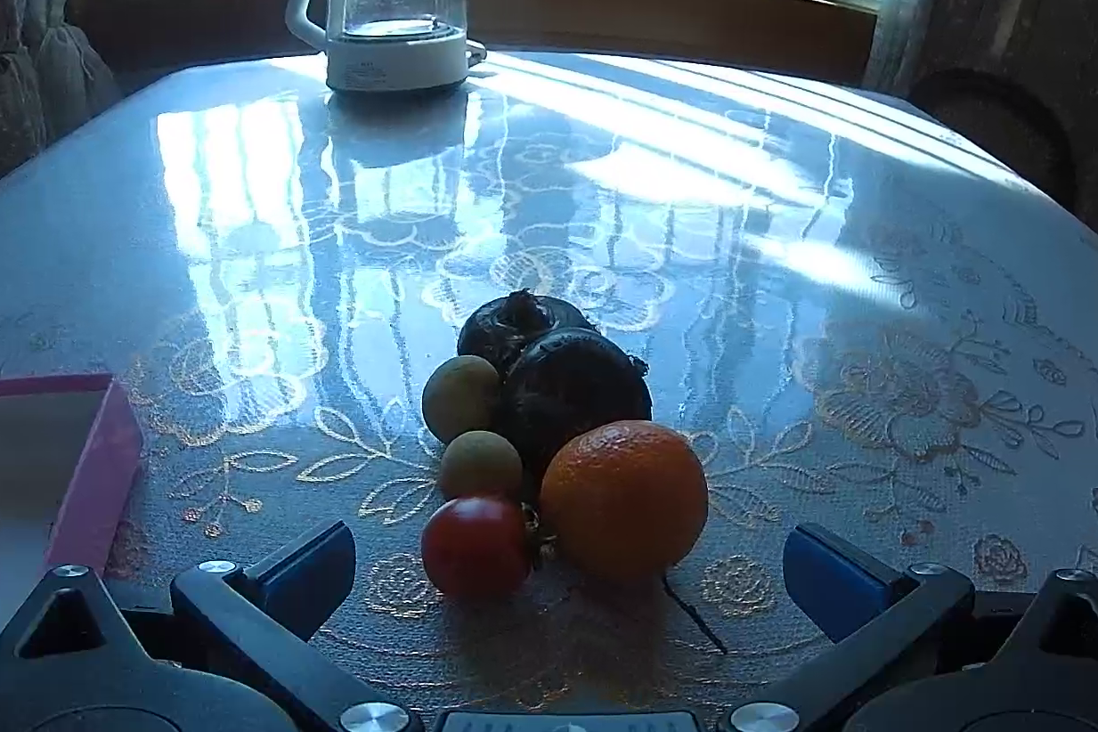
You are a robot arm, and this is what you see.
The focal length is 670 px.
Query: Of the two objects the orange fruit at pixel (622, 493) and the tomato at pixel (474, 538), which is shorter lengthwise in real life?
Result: the tomato
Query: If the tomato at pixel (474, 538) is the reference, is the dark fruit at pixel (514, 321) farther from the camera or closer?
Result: farther
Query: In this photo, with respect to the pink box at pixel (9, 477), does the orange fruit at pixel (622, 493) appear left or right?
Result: right
